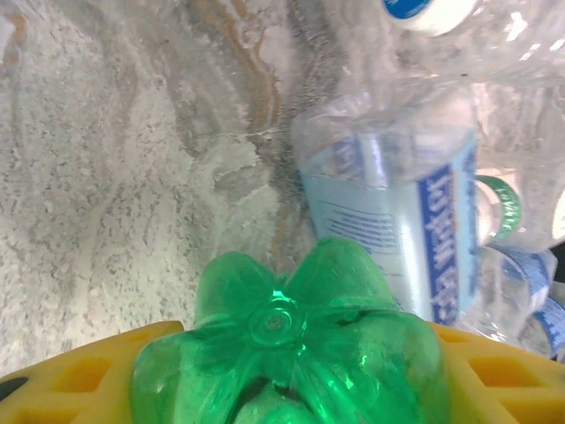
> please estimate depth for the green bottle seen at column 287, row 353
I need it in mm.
61mm
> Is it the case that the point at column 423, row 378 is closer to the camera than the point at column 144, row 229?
Yes
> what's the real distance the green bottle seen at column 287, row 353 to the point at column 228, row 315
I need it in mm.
14mm
